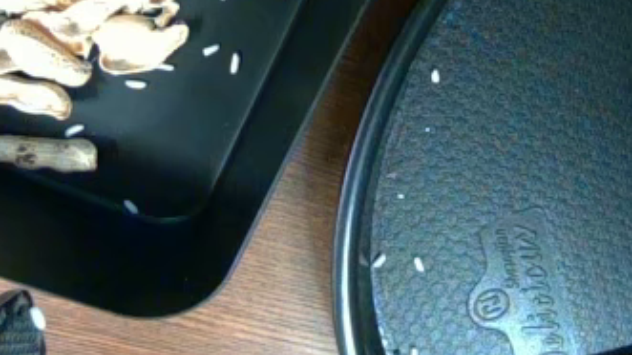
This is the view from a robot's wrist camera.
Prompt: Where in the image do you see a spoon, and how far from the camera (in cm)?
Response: This image doesn't seem to have a spoon in it.

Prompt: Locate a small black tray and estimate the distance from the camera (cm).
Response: (289, 44), 20 cm

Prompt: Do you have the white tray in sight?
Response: no

